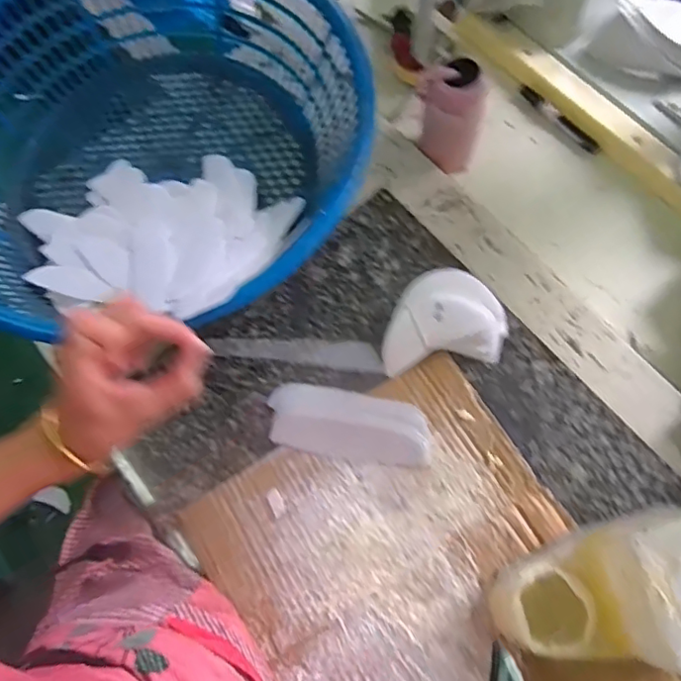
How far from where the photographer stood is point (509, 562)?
0.550 m

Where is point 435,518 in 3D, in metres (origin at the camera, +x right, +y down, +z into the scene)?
(0.096, 0.180, 0.569)

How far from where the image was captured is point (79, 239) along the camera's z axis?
674 millimetres

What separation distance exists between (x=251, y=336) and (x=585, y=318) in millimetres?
386

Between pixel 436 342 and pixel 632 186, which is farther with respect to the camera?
pixel 632 186

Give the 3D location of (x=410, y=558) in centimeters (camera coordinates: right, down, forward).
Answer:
(6.9, 21.5, 55.5)

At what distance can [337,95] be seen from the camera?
2.213 ft

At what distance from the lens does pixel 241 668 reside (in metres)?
0.451

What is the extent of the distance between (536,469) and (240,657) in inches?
13.31

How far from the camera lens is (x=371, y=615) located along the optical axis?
0.541 meters

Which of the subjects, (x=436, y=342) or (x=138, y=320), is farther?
(x=436, y=342)

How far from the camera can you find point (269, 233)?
646mm

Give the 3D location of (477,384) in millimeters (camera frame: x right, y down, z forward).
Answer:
(151, 49, 620)

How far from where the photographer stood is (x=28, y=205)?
2.392ft

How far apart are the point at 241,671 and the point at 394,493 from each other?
21.3 cm

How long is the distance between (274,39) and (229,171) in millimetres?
192

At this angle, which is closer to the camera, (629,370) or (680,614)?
(680,614)

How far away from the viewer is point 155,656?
0.424 meters

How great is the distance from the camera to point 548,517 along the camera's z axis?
1.857 feet

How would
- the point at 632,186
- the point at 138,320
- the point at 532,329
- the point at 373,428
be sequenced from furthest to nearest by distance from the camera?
the point at 632,186 > the point at 532,329 > the point at 373,428 > the point at 138,320

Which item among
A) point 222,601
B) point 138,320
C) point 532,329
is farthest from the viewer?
point 532,329

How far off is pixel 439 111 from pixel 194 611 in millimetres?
594

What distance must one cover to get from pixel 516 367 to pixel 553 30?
1.587 feet
